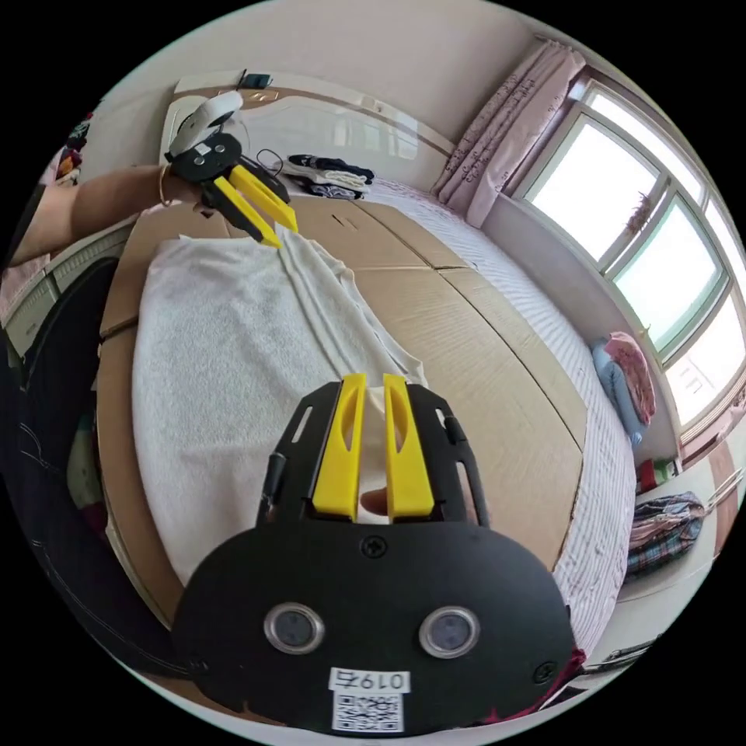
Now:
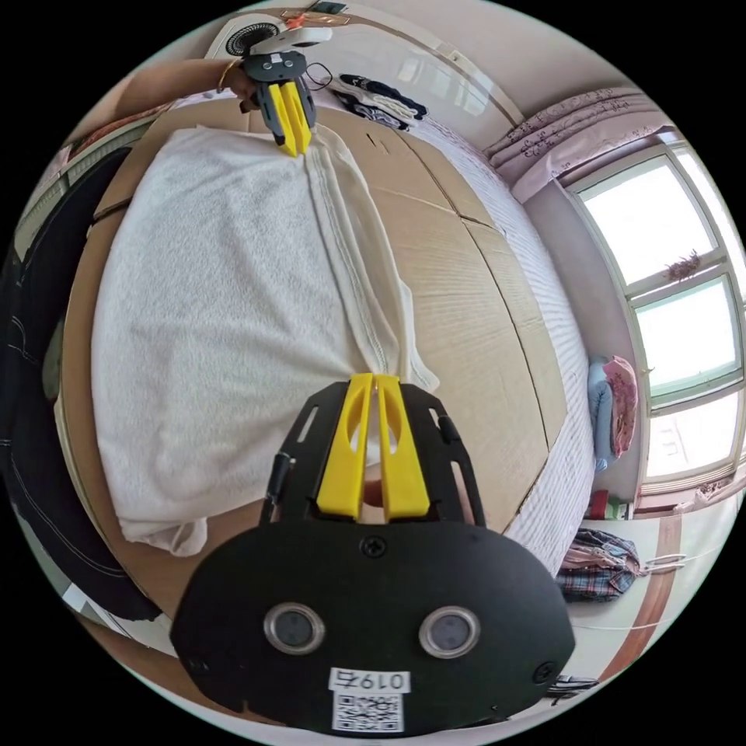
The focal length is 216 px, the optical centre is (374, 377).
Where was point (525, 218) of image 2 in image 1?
[487, 241]
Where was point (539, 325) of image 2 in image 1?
[534, 340]
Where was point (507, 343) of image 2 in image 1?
[513, 372]
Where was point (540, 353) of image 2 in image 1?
[544, 367]
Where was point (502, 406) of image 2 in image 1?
[527, 431]
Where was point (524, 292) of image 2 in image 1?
[511, 316]
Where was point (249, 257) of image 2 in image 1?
[278, 370]
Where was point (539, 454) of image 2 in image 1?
[574, 458]
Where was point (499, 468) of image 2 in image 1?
[542, 487]
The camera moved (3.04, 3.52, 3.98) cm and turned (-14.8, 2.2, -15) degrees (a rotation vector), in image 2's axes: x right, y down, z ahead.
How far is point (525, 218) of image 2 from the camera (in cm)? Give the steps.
Same point in image 1: (487, 241)
Lens distortion: too large to triangulate
Depth by eye ≈ 132.3 cm
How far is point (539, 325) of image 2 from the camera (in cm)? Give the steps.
Same point in image 1: (534, 340)
Lens distortion: too large to triangulate
Depth by eye ≈ 68.4 cm
